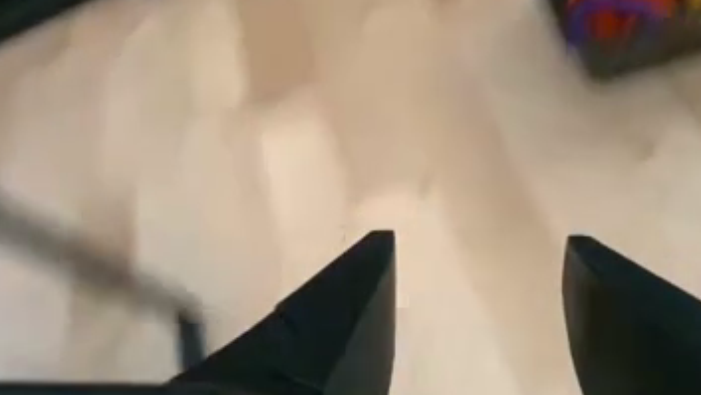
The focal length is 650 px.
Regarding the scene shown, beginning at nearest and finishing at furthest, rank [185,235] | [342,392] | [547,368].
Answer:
1. [342,392]
2. [547,368]
3. [185,235]

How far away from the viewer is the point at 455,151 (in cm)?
36.0

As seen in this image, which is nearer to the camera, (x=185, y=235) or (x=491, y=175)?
(x=491, y=175)

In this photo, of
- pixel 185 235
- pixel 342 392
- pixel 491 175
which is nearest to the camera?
pixel 342 392

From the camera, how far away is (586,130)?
33.7 centimetres

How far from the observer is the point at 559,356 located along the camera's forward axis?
0.952 feet

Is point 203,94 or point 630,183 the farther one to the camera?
point 203,94

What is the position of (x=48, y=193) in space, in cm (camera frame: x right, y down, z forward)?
(-20.5, -0.4, 46.0)

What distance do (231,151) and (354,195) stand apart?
0.097m

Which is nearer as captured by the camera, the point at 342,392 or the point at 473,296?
the point at 342,392

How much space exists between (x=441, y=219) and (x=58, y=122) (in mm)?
311

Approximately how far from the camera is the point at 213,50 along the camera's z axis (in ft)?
1.551

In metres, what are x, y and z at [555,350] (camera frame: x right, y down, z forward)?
(0.094, 0.070, 0.292)

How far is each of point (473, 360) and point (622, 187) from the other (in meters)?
0.114

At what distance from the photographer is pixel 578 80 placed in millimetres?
352

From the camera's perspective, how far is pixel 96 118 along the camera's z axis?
18.95 inches

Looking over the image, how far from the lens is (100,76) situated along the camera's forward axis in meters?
0.502

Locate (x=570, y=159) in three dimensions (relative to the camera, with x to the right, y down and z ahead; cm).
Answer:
(11.7, -2.0, 33.2)

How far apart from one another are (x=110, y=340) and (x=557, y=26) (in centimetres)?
30.6

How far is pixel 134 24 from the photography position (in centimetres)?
52.1

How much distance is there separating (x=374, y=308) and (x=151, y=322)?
12.82 inches

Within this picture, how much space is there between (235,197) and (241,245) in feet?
0.109

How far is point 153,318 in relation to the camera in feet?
1.250
